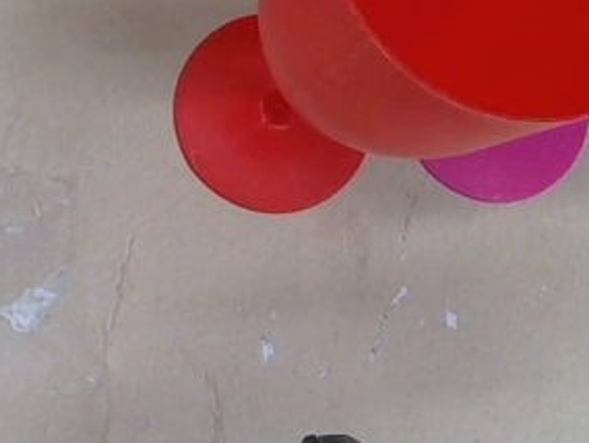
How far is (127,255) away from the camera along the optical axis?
0.318 m

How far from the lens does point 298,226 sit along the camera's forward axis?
33.8 cm

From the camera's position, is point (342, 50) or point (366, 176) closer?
point (342, 50)

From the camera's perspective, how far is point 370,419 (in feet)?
1.105

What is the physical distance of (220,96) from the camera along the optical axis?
1.089ft

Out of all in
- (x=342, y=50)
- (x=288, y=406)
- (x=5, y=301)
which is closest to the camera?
(x=342, y=50)

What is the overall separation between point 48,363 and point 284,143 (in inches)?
4.60

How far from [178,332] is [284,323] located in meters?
0.039

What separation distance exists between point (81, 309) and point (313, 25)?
16.1 centimetres

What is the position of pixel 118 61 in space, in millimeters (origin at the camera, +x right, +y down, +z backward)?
(-65, -59, -326)

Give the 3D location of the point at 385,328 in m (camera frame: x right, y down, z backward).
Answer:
(0.032, 0.040, -0.343)

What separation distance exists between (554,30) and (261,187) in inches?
6.42

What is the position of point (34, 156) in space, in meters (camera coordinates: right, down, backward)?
(-0.093, -0.024, -0.312)

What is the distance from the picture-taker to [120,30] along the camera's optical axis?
328mm

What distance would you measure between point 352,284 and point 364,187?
37 millimetres

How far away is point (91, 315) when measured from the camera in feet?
1.020

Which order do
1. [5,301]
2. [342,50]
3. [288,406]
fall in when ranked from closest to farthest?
1. [342,50]
2. [5,301]
3. [288,406]

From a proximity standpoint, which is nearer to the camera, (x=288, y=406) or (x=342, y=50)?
(x=342, y=50)

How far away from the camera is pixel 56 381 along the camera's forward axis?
0.304 metres

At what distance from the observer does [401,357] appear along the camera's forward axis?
0.343 metres

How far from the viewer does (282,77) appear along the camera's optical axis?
222mm

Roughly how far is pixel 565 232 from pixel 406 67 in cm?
21.5
